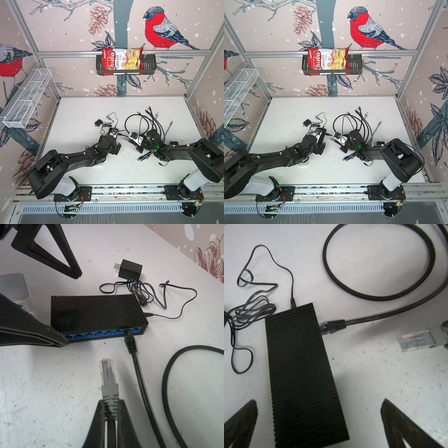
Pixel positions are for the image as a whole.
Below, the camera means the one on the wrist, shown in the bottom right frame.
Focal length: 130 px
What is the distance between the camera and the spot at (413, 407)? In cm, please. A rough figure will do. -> Around 14 centimeters
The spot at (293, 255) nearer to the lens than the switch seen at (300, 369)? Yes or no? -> No
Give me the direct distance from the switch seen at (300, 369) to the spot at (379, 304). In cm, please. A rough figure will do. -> Around 14 centimeters
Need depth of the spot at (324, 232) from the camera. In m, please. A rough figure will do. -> Around 0.26 meters
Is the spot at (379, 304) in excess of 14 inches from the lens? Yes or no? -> No
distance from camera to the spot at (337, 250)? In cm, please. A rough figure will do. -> Around 23 centimeters
